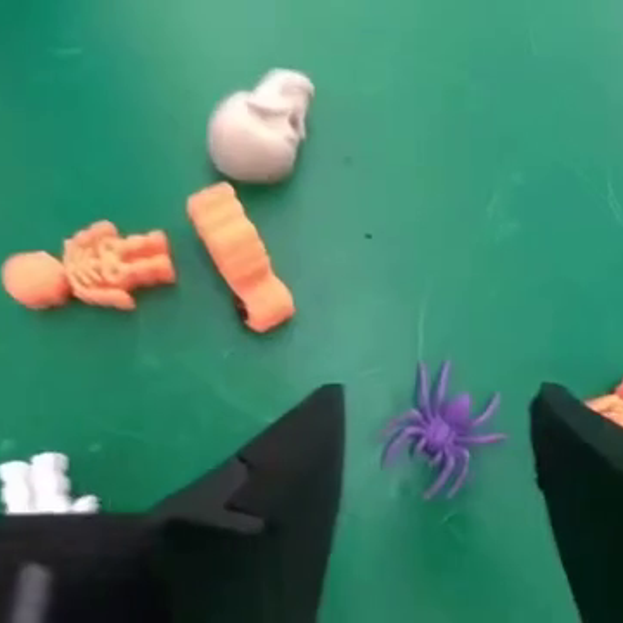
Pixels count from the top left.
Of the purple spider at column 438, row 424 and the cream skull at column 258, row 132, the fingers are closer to the purple spider.
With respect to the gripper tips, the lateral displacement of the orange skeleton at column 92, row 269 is eight centimetres to the left.
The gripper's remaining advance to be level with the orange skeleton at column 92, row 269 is three centimetres.
